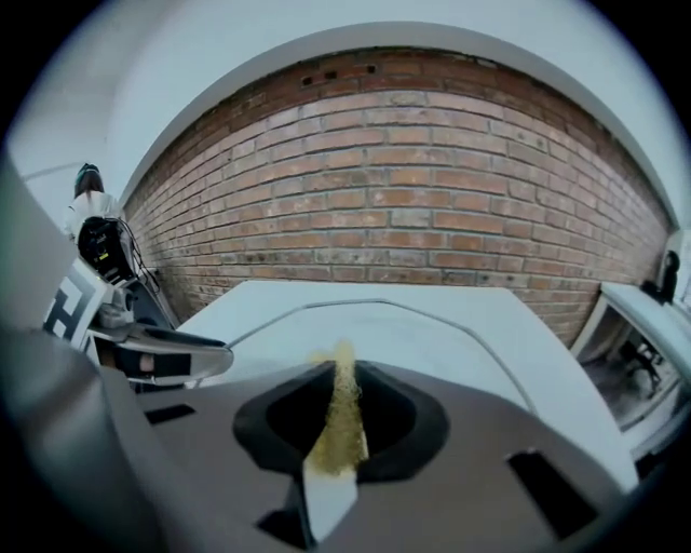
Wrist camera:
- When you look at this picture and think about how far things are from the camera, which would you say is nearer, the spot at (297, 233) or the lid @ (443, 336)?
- The lid @ (443, 336)
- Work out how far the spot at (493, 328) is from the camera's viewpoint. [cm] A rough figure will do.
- Roughly 23 cm
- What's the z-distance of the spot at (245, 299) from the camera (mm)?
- Roughly 387 mm
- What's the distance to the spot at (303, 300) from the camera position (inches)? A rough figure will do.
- Roughly 15 in
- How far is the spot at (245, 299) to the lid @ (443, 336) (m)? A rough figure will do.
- Roughly 0.45 m
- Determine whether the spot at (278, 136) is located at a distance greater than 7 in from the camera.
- Yes
